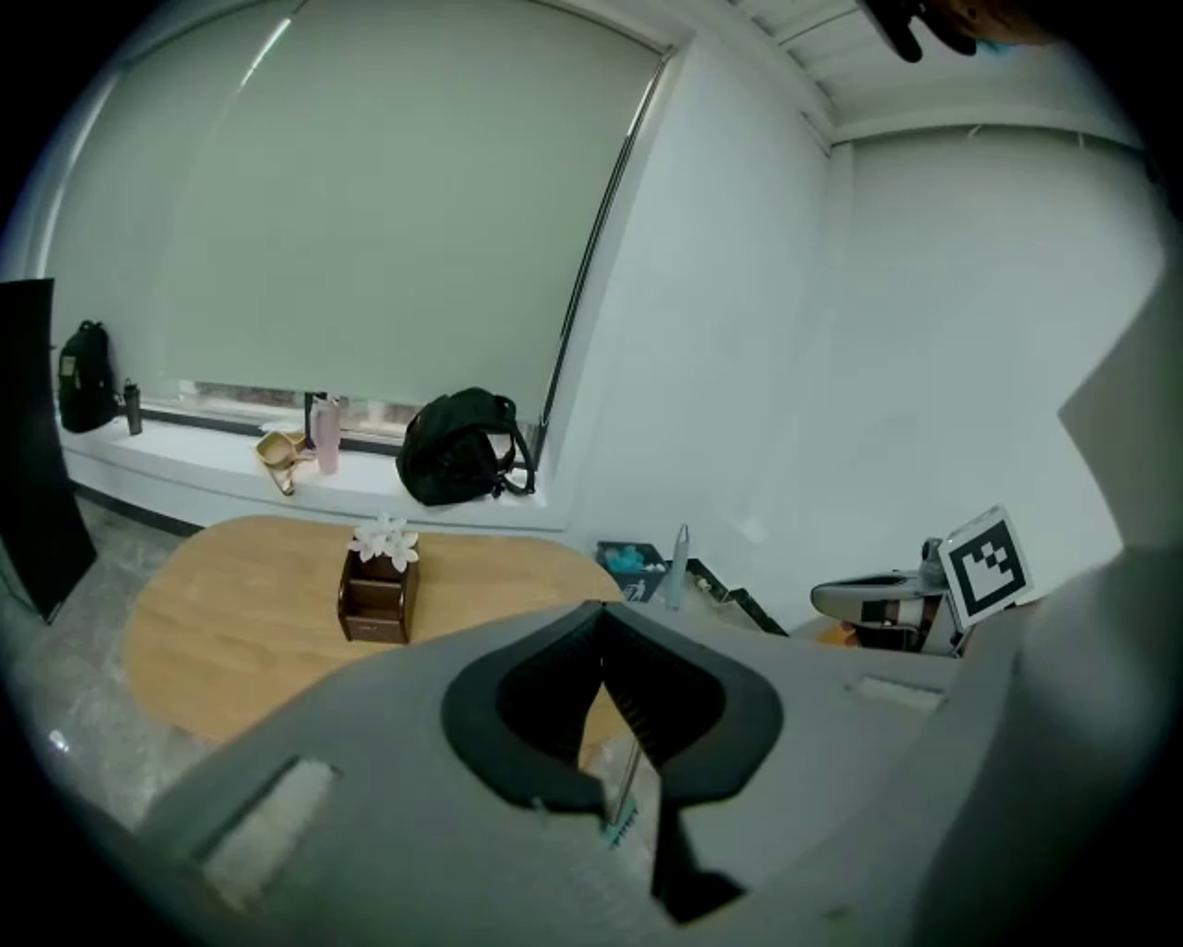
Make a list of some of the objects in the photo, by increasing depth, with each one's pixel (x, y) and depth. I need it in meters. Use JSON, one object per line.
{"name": "brown wooden box", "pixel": [376, 602], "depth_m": 0.348}
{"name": "white flower", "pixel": [387, 535], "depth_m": 0.378}
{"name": "black backpack", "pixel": [444, 457], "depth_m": 0.757}

